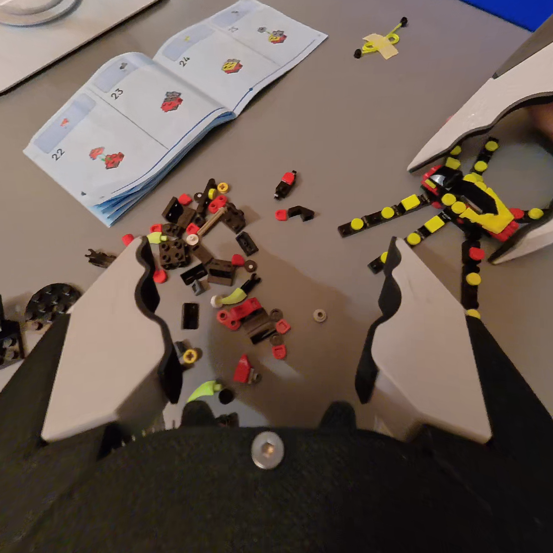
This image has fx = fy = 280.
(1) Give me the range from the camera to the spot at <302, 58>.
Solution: I'd say 24.5 centimetres.
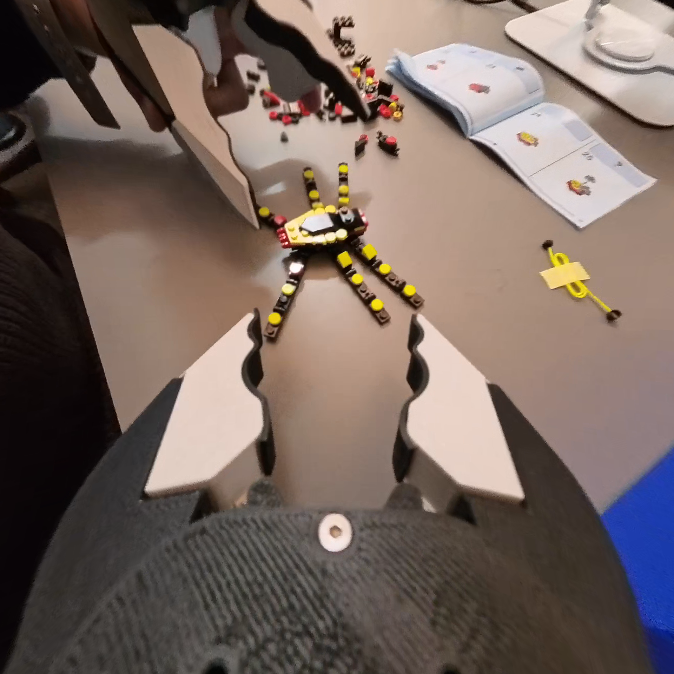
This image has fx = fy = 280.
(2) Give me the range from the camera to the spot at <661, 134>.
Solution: I'd say 27.7 centimetres.
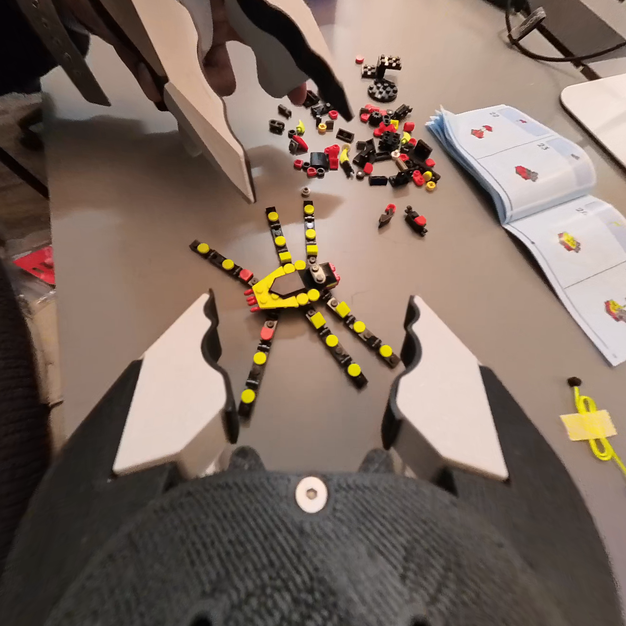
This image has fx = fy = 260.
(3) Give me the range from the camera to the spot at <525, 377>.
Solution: I'd say 18.5 centimetres.
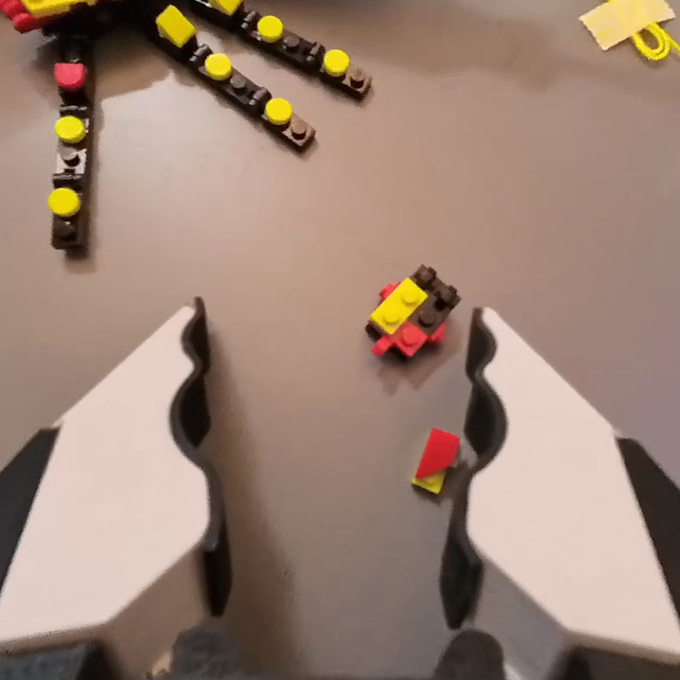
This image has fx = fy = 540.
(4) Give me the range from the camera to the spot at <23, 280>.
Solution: I'd say 15.7 centimetres.
